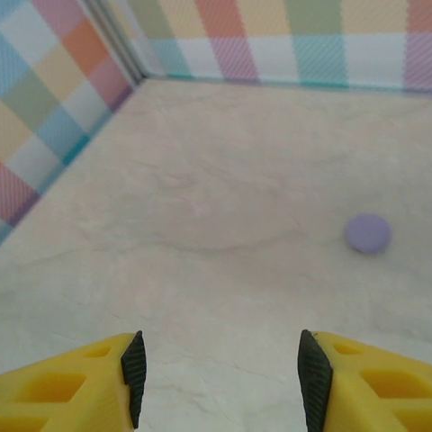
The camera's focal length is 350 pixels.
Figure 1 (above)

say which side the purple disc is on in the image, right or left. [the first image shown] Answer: right
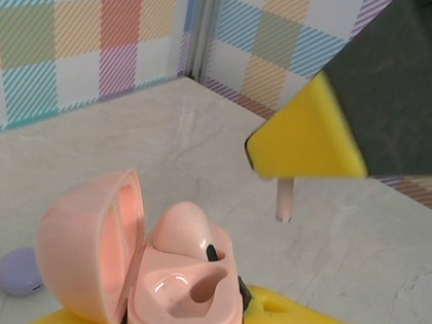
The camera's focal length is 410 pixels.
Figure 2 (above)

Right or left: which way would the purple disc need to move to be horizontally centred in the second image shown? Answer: right
